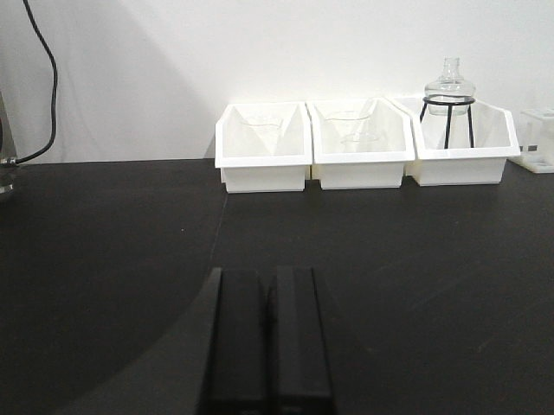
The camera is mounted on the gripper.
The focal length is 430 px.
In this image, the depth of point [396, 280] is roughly 45.9 cm.
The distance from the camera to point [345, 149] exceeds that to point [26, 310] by 28.9 cm.
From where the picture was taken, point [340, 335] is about 8.8 cm away.
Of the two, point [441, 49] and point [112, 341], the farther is point [441, 49].
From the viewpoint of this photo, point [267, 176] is 69.6 cm away.
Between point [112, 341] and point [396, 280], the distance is 28.9 cm.
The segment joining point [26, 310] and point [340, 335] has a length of 44.6 cm.
